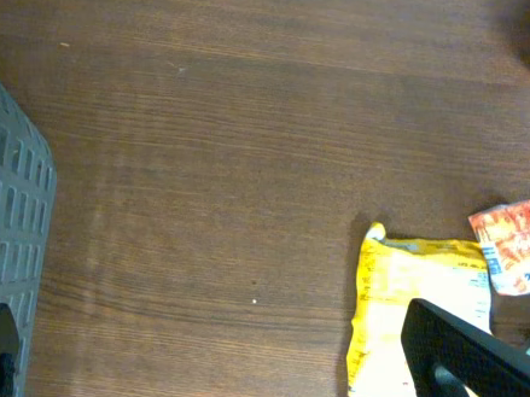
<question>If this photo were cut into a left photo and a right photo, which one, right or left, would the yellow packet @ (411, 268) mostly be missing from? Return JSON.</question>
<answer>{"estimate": "left"}</answer>
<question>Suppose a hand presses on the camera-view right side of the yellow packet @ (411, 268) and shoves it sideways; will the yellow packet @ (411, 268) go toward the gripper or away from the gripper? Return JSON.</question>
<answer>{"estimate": "toward the gripper"}</answer>
